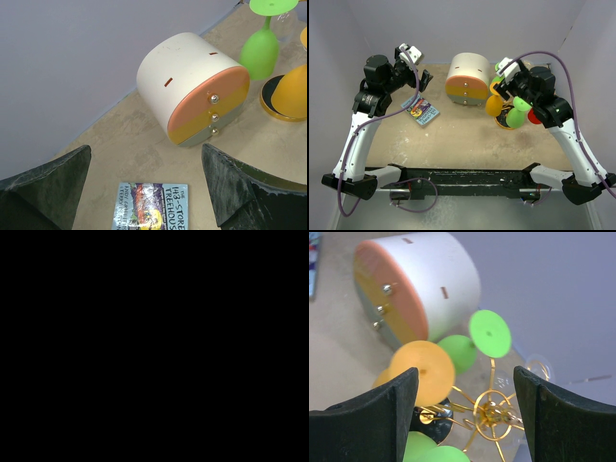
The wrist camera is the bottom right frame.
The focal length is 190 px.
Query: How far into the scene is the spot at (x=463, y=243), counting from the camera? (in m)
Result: Approximately 0.592 metres
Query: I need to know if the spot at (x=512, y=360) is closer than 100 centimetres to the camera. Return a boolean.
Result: True
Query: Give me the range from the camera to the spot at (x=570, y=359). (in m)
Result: Approximately 0.658 metres
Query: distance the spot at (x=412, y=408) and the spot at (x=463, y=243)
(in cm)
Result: Approximately 59.5 centimetres
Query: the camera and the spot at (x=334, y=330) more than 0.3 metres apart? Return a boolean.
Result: True
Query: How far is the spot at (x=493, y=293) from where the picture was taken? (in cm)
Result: Approximately 65.1 centimetres
